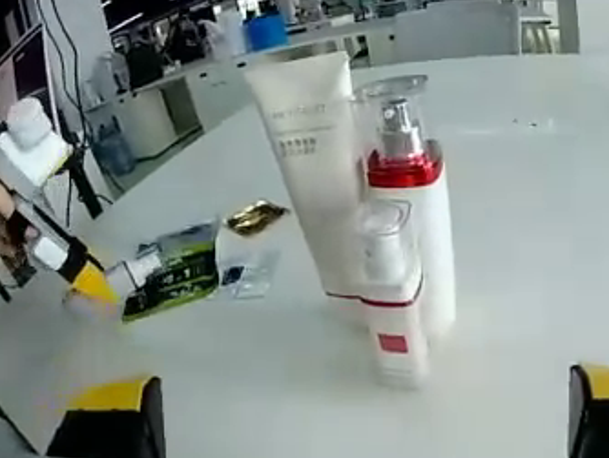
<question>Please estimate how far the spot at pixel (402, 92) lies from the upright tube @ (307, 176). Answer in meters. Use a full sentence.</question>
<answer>The spot at pixel (402, 92) and the upright tube @ (307, 176) sit about 0.072 meters from each other.</answer>
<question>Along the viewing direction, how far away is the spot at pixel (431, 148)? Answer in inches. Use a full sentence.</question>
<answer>The spot at pixel (431, 148) lies at roughly 7.4 inches from the camera.</answer>
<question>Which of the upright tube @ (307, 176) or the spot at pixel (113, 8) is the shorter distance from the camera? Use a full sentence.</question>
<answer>For the upright tube @ (307, 176) versus the spot at pixel (113, 8), closer to the camera is the upright tube @ (307, 176).</answer>
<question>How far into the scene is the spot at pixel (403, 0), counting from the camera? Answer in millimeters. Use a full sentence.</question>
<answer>The depth of the spot at pixel (403, 0) is 3517 millimeters.</answer>
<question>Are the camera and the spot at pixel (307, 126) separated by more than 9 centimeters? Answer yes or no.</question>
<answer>yes</answer>
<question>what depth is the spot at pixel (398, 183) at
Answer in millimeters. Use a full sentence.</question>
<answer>From the viewpoint of this photo, the spot at pixel (398, 183) is 185 millimeters away.</answer>
